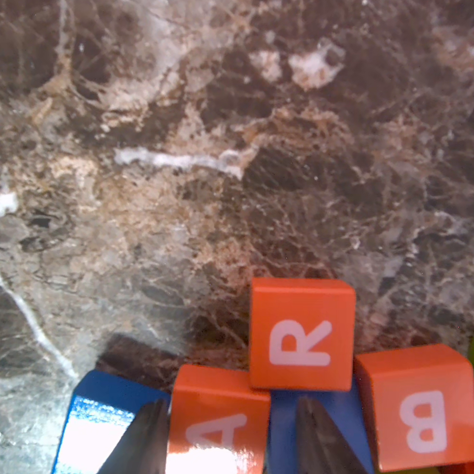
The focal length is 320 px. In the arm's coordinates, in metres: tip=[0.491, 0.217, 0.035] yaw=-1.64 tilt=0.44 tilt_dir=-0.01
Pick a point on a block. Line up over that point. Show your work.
Block: at (220, 428)
Going straight down, the gripper lands at: (228, 419)
Offset right in the picture ≈ -0.003 m
Offset up in the picture ≈ -0.002 m
Picture right, in the arm's axes = (cos(yaw), sin(yaw)) = (cos(-1.64), sin(-1.64)) = (-0.069, -0.998)
Picture up, in the arm's axes = (-sin(yaw), cos(yaw)) = (0.998, -0.069)
Move = offset right × picture right + offset up × picture up = -0.003 × (-0.069, -0.998) + (-0.002) × (0.998, -0.069) = (-0.002, 0.003) m
Target = tip + move = (0.491, 0.217) + (-0.002, 0.003) = (0.489, 0.220) m
Distance to move = √((-0.002)² + 0.003²) = 0.004 m
Already lined up (within 0.02 m)? 0.004 < 0.02, so yes
